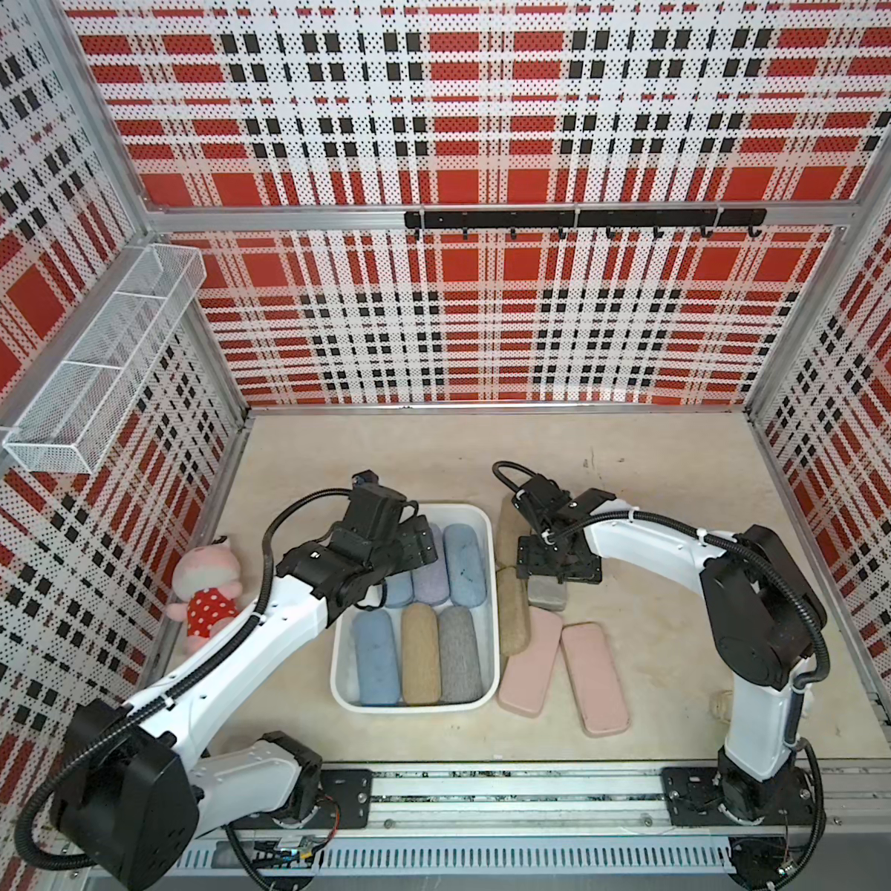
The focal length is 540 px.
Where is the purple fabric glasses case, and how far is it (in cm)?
(431, 586), 92.2 cm
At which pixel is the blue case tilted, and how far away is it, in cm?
(398, 589), 91.8 cm
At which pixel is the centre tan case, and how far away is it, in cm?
(420, 655), 84.4 cm
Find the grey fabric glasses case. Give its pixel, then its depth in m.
(460, 681), 0.818 m
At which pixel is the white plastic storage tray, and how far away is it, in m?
(485, 517), 0.966 m
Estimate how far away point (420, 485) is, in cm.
110.1
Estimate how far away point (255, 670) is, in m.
0.48
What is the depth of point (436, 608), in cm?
91.6
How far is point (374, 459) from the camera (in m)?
1.15
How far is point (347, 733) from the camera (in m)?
0.82
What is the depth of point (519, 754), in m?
0.80
